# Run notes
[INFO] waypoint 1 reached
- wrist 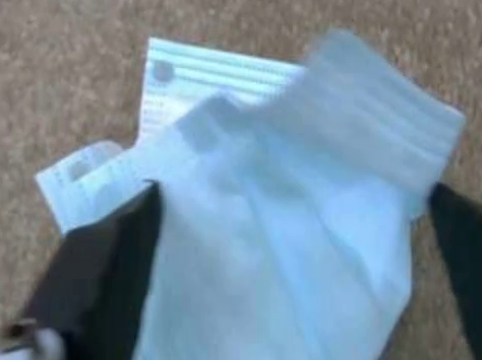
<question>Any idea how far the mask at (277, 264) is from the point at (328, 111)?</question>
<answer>approx. 3.6cm</answer>
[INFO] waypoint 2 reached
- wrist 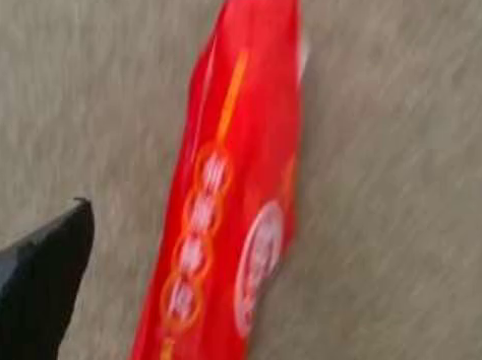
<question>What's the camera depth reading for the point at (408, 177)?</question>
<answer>approx. 22.0cm</answer>
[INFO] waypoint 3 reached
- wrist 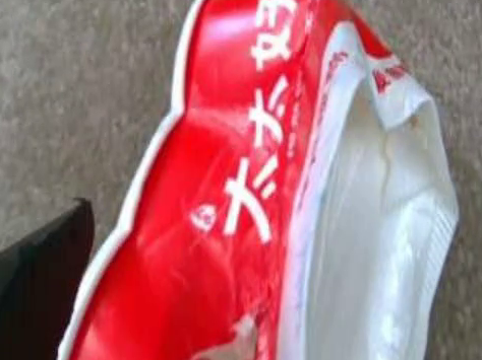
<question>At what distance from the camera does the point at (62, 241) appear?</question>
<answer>approx. 10.9cm</answer>
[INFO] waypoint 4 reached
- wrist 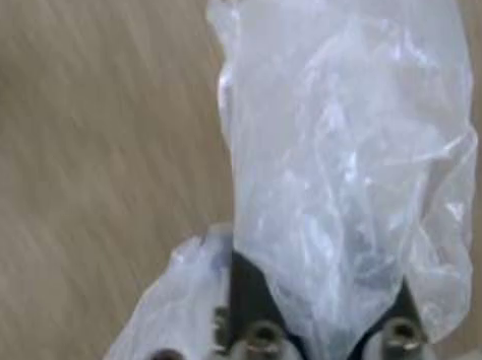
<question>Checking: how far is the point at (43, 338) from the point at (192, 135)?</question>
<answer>approx. 7.7cm</answer>
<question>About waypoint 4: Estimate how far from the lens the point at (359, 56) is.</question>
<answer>approx. 13.5cm</answer>
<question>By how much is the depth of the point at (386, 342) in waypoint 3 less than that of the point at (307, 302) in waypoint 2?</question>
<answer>8.6cm</answer>
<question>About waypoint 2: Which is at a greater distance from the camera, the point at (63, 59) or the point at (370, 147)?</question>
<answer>the point at (63, 59)</answer>
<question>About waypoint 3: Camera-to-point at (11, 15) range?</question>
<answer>approx. 22.7cm</answer>
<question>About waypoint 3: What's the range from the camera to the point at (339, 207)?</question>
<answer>approx. 11.4cm</answer>
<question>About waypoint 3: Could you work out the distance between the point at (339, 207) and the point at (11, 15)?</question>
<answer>approx. 18.0cm</answer>
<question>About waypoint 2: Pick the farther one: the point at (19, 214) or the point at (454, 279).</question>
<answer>the point at (19, 214)</answer>
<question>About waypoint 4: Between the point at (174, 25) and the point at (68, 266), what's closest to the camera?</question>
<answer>the point at (68, 266)</answer>
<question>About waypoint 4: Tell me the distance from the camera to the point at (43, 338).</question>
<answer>approx. 17.0cm</answer>
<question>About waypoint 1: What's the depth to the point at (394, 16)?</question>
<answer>approx. 16.1cm</answer>
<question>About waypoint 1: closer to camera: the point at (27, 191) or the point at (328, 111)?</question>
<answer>the point at (328, 111)</answer>
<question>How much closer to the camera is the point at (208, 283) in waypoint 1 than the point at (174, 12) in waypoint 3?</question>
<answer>7.0cm</answer>
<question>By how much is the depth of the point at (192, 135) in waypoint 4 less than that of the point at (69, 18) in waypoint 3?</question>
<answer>2.9cm</answer>
